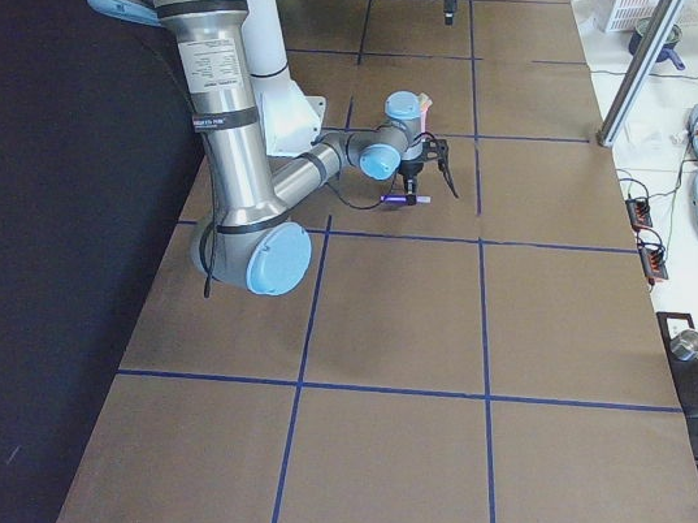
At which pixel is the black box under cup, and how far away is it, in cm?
(693, 380), 106.6 cm
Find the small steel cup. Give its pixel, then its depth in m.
(686, 344), 1.085 m
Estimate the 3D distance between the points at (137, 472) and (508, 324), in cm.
82.2
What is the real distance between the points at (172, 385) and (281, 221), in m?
0.54
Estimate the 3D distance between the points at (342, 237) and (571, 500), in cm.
76.6
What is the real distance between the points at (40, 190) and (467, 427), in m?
0.93
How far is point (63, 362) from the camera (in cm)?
100.4
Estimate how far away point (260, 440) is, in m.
0.96
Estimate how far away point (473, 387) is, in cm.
101.9
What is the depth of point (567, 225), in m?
1.27
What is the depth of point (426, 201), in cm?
131.3
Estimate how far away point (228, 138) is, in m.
0.66
